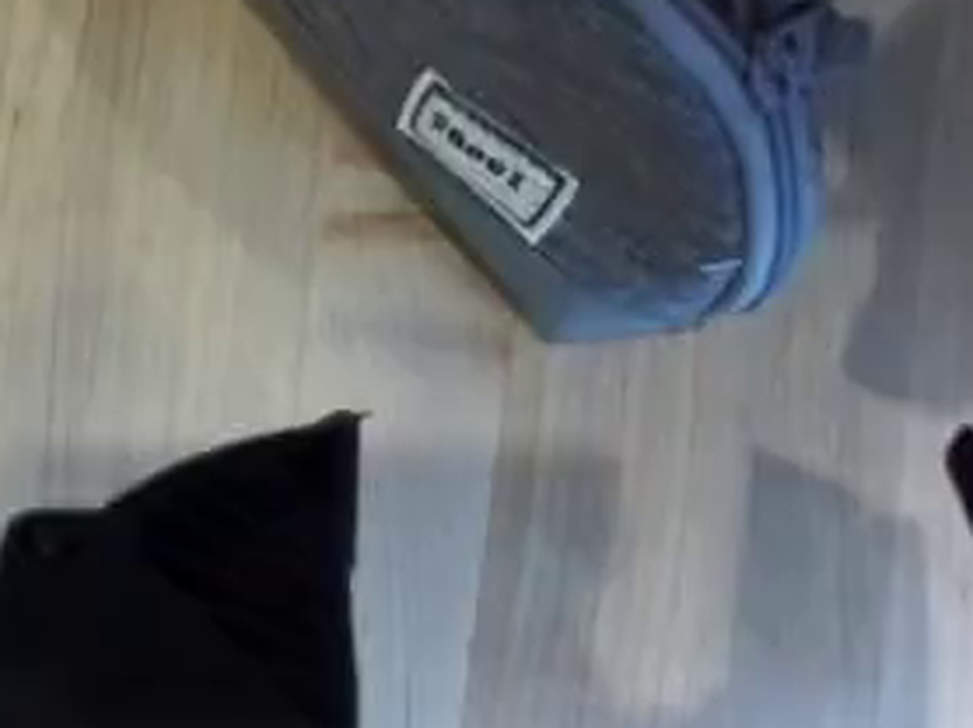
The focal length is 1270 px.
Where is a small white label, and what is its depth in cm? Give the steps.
Pixel: (505, 173)
Opposite edges: (414, 91), (557, 215)
Size in the image = sqrt((557 - 414)**2 + (215 - 91)**2) = 189 px
True size ~ 3.7 cm
Distance from the camera = focal length * true size / size in the image = 1270 * 3.7 / 189 = 24.9 cm
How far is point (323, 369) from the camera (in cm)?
28.3
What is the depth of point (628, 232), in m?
0.246
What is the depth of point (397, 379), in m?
0.283
